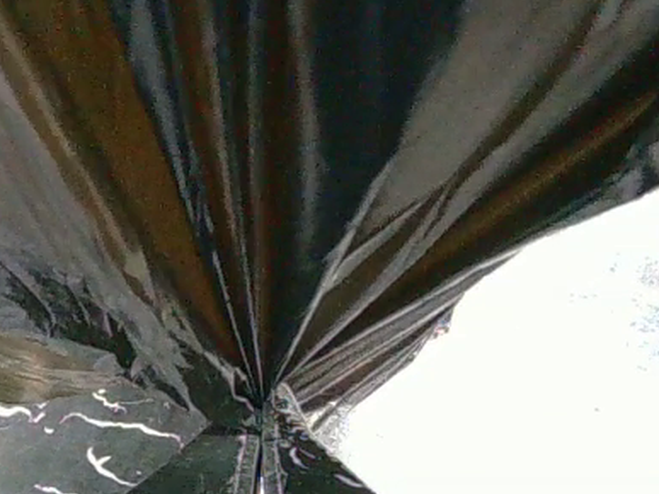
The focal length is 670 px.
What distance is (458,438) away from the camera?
27.4cm

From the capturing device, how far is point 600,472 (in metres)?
0.273

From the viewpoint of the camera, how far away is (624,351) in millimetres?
292

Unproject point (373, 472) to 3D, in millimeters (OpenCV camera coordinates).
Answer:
(18, 92, 267)

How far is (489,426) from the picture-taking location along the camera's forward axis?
277 mm

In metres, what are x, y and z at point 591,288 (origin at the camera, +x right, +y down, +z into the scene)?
(0.114, 0.019, 0.300)

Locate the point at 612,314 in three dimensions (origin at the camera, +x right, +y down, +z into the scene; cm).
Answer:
(12.2, 3.0, 29.7)

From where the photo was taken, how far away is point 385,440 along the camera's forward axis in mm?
271

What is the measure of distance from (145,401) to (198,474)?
196mm

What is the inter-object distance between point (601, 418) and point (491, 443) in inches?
1.90

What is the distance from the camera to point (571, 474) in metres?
0.272

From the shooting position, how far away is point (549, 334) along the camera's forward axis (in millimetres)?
292

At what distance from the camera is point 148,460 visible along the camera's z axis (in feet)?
0.856

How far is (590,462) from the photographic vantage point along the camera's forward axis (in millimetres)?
274

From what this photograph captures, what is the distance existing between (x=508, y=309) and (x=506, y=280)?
0.043 ft

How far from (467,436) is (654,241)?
0.407ft
